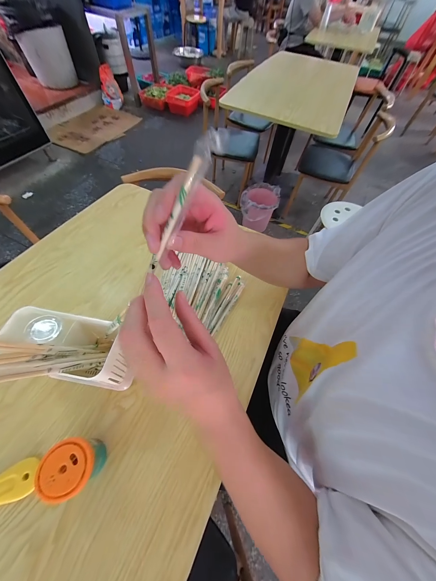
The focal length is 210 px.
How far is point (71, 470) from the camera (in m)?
0.250
